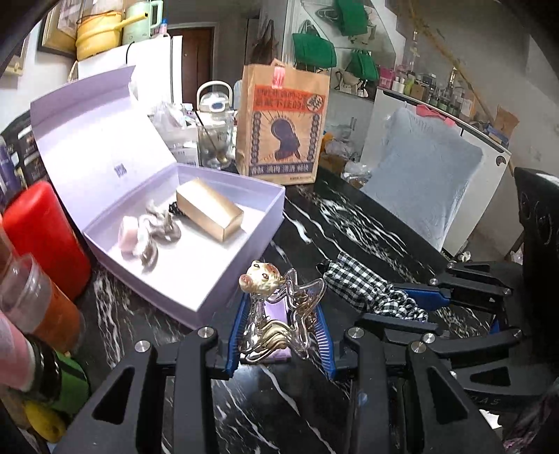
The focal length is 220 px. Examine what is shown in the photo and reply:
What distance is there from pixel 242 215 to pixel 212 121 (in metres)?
0.32

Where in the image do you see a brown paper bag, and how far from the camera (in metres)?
(283, 122), 0.341 metres

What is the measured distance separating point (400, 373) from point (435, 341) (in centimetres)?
3.8

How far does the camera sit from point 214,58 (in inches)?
101.23

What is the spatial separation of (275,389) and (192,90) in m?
4.07

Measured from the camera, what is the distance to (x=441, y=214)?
2.221 feet

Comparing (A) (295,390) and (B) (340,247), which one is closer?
(A) (295,390)

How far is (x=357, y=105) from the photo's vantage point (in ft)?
6.10

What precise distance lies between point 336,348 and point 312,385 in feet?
0.46

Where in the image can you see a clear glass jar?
(215, 147)

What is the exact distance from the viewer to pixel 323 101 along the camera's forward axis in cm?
33.1

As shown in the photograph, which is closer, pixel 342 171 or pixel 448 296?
pixel 448 296

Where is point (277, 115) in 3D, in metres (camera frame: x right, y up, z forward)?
(-0.002, 0.210, 0.329)

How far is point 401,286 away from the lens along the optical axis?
128mm

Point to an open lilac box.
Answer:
[223, 279]

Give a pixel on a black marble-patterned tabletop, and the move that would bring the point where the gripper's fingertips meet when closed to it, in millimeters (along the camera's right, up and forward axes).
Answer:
[349,224], offset (123, 56, 227)

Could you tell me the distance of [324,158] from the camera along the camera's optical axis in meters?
1.91

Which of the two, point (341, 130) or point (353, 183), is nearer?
point (353, 183)

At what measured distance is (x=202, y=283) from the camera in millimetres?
244

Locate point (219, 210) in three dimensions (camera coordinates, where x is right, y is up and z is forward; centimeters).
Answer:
(-8.1, 3.6, 28.3)

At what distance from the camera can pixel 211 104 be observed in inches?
17.44
